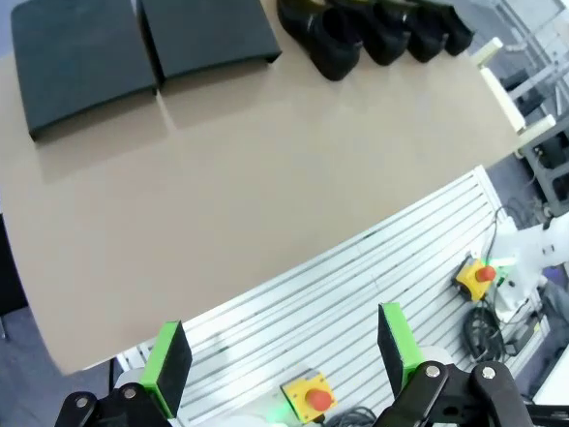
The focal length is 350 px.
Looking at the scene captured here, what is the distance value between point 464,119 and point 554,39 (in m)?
3.407

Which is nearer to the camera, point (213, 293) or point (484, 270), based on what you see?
point (213, 293)

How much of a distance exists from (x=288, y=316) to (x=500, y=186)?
2019 mm

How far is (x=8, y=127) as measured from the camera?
459 millimetres

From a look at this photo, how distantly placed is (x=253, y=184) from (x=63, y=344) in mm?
387

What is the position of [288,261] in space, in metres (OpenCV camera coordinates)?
(0.007, 0.076, 0.549)

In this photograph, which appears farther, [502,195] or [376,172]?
[502,195]

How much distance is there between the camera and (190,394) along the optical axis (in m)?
0.567

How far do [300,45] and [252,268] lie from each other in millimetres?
470

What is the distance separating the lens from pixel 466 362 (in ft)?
2.465

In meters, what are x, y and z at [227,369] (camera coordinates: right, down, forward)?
(-0.104, 0.287, 0.601)

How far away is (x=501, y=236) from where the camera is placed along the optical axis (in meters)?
0.836

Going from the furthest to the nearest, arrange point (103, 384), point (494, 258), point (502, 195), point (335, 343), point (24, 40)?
point (502, 195), point (103, 384), point (494, 258), point (335, 343), point (24, 40)

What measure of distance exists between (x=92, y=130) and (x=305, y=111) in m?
0.379

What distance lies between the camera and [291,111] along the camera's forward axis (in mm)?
628

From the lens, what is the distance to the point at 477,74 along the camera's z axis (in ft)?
2.865

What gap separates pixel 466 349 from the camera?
0.761 meters

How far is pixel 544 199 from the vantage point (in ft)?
7.158

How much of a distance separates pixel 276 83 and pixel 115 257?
1.375 ft

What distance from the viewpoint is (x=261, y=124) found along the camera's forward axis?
1.974ft

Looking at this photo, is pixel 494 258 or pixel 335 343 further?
pixel 494 258

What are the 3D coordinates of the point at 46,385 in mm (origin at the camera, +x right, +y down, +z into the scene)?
(-968, 699, 1078)

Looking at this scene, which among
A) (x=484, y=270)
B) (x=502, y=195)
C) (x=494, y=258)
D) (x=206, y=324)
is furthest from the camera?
(x=502, y=195)
